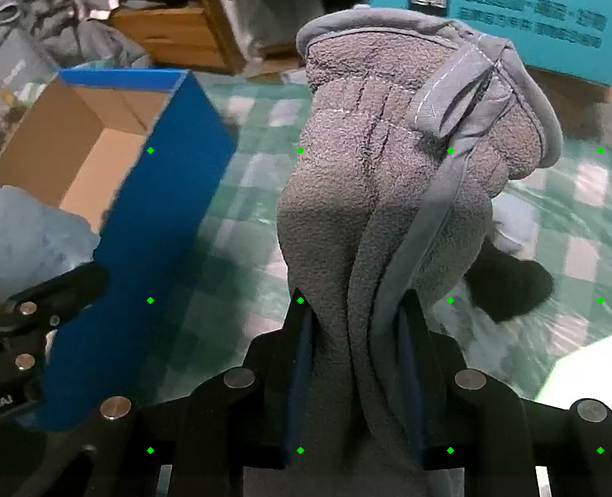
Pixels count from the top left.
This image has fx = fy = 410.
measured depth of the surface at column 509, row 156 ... 11 cm
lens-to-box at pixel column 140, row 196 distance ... 29 cm
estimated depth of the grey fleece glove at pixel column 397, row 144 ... 12 cm
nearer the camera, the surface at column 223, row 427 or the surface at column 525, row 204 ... the surface at column 223, row 427
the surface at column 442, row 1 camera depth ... 40 cm
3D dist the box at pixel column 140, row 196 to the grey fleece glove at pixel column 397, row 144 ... 23 cm
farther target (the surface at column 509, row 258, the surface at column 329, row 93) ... the surface at column 509, row 258
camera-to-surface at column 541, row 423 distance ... 7 cm
